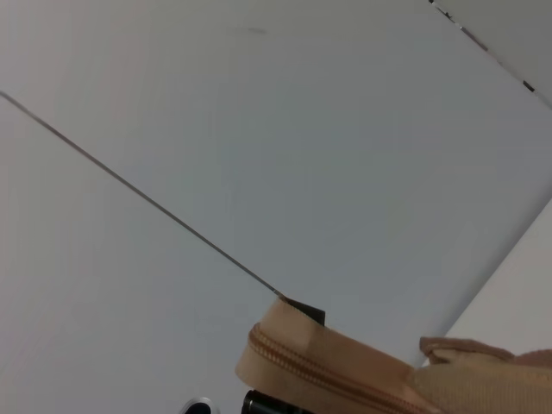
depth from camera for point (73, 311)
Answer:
~64.0 cm
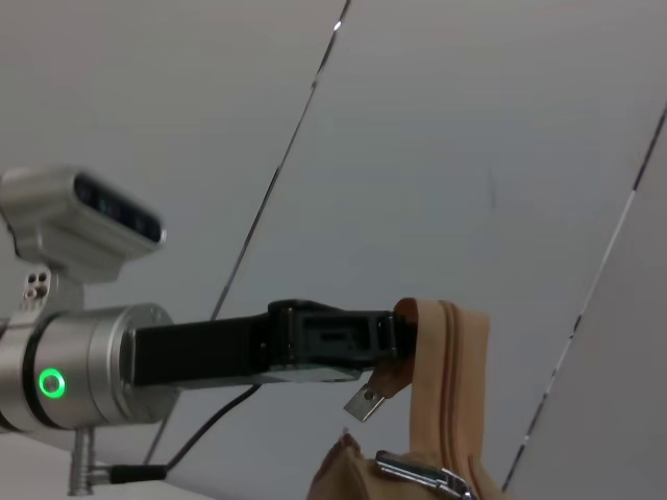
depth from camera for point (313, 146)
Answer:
~68.1 cm
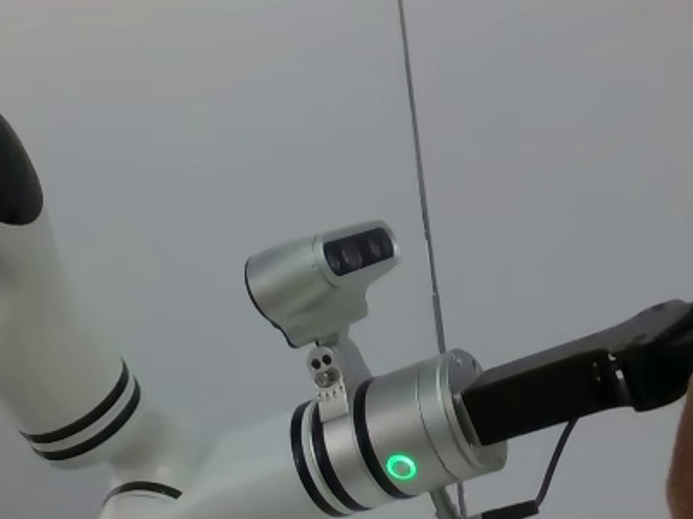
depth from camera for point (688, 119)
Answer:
~80.5 cm
